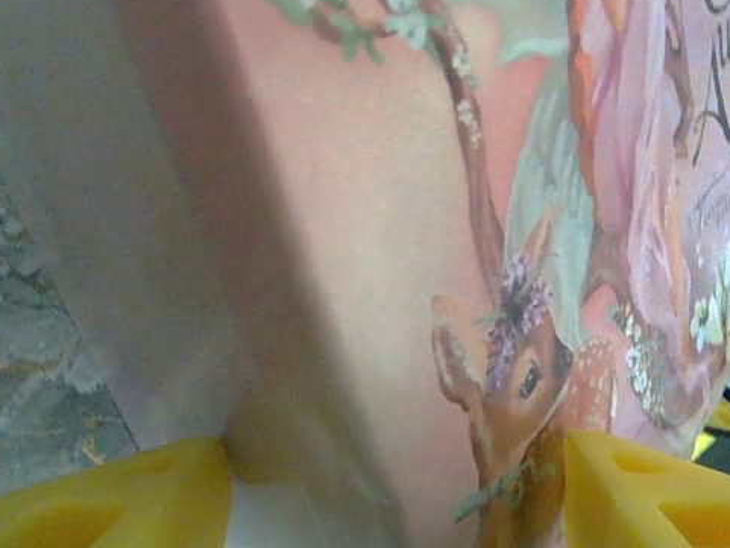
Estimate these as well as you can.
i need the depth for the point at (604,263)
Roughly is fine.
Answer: 10 cm
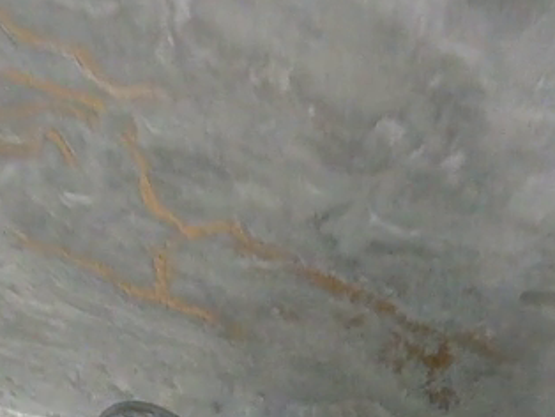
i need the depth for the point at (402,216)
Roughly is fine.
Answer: 12 cm
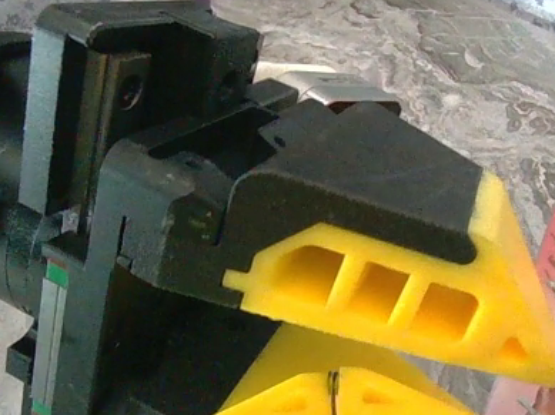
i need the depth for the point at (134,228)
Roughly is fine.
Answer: 9 cm
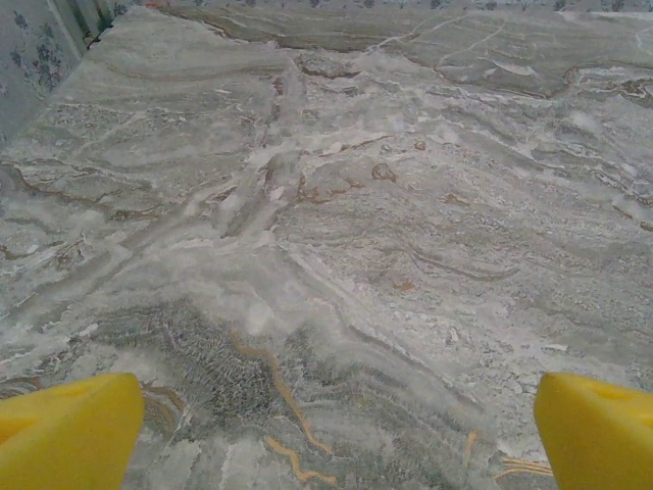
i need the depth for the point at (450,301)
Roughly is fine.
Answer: 18 cm
